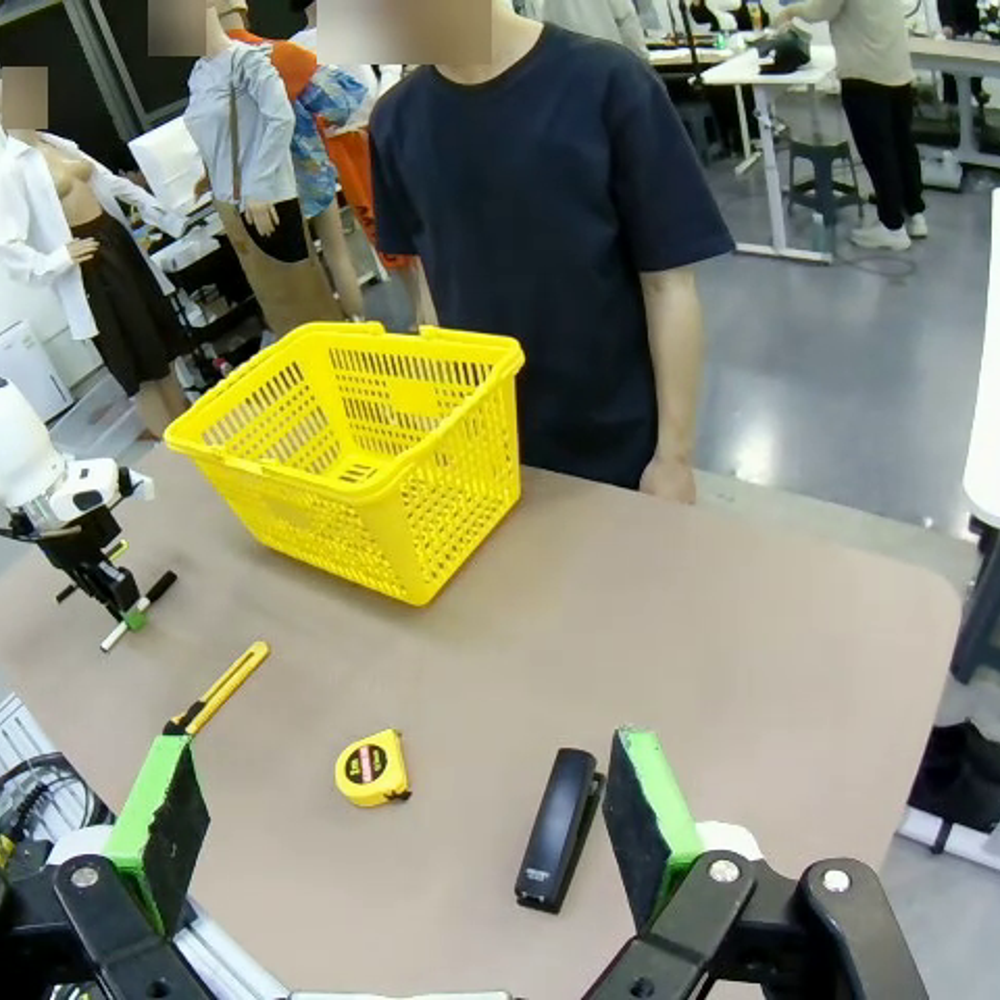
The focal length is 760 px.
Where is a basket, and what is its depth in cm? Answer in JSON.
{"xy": [361, 442], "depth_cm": 99.4}
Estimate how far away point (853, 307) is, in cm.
257.8
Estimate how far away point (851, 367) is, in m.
2.31
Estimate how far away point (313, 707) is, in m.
0.71
